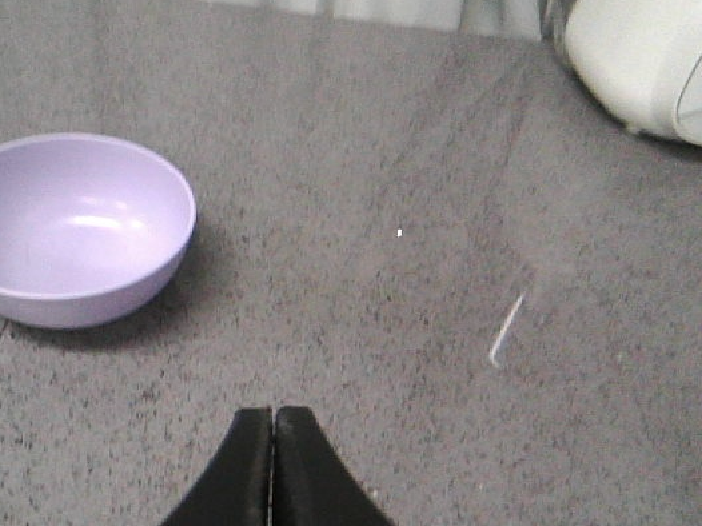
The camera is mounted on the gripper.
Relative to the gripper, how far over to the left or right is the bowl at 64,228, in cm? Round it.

It comes to 12 centimetres to the left.

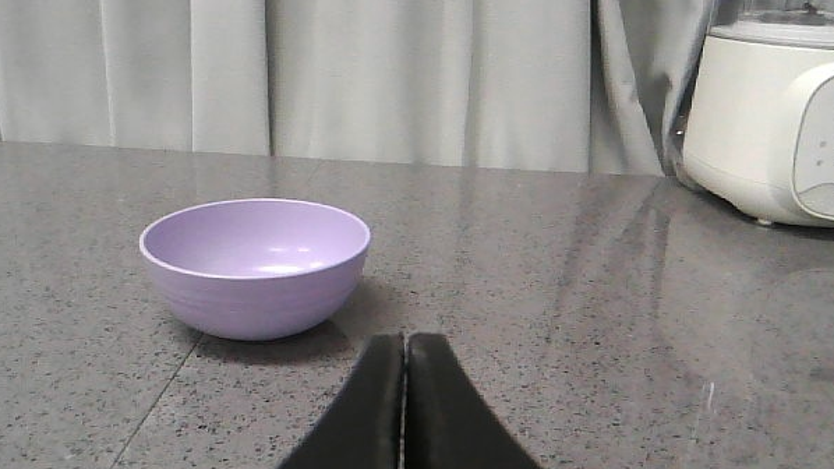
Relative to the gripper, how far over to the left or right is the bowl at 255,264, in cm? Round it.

It comes to 10 centimetres to the left.

